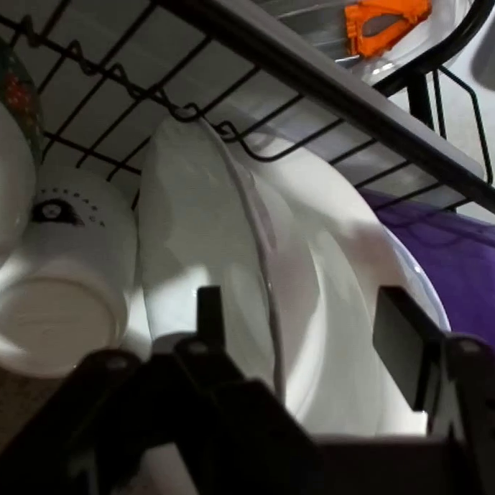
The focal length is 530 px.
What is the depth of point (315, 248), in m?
0.226
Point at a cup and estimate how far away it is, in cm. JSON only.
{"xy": [49, 307], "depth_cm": 25.5}
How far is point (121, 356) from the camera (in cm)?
11.9
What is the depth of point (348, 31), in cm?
51.5
